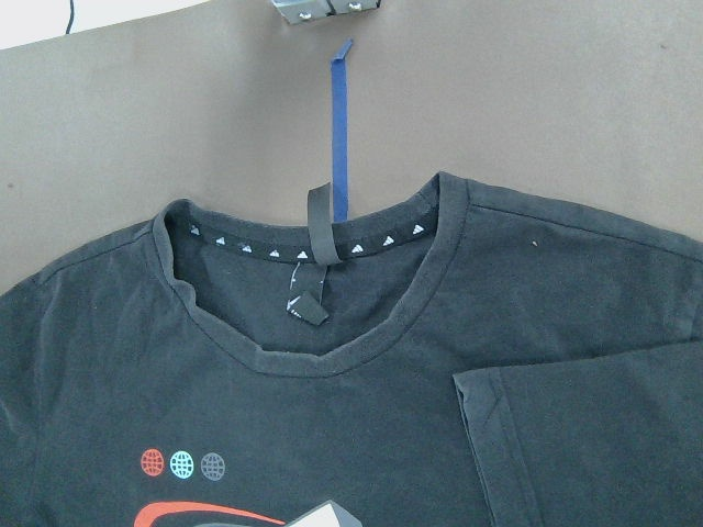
The spot at (302, 410) is at a depth of 314 mm.
The spot at (458, 269) has a depth from the camera of 293 mm.
The z-distance from the camera to the spot at (181, 85) is 361 mm.
Between the spot at (246, 247) and the spot at (558, 98), the distance is 210 mm.
The estimated depth of the spot at (92, 380) from the camera is 358 mm.
Of the spot at (680, 97) and the spot at (246, 247), the one with the larger depth is the spot at (246, 247).
